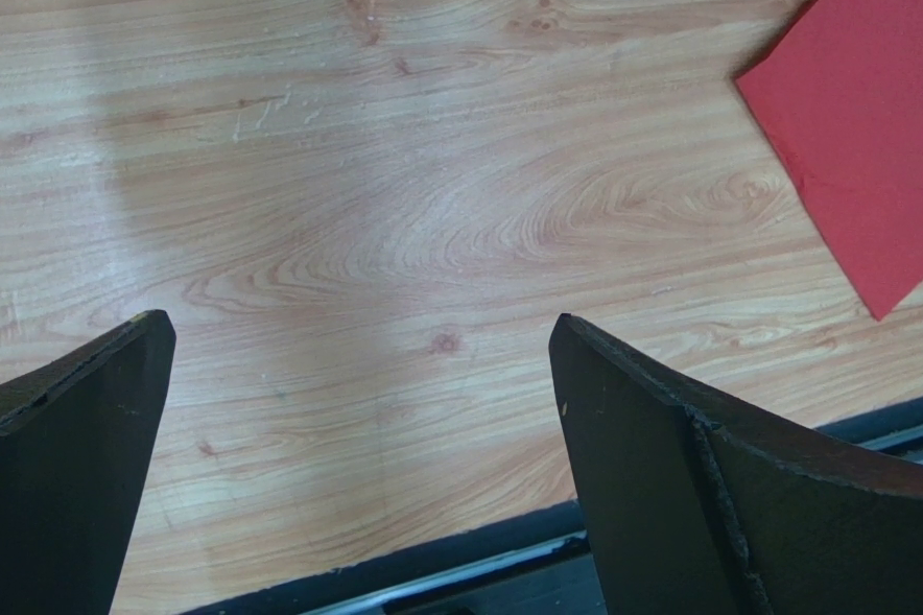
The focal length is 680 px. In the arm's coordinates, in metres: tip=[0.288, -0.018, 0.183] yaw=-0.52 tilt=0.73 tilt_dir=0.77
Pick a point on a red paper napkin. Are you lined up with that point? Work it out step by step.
Red paper napkin: at (881, 91)
Where the gripper would land if lowered vertically: (274, 219)
Gap right in the image: about 0.350 m
Gap up in the image: about 0.065 m
Image right, in the arm's axes = (cos(yaw), sin(yaw)) = (cos(-0.52), sin(-0.52)) = (0.868, -0.497)
Image up, in the arm's axes = (-sin(yaw), cos(yaw)) = (0.497, 0.868)
Move = gap right * image right + gap up * image up = 0.350 * (0.868, -0.497) + 0.065 * (0.497, 0.868) = (0.336, -0.118) m
Goal = tip + move = (0.288, -0.018) + (0.336, -0.118) = (0.624, -0.136) m
Length of the move = sqrt(0.336^2 + (-0.118)^2) = 0.356 m
Lined up (within 0.02 m)? 0.356 >= 0.02, so no
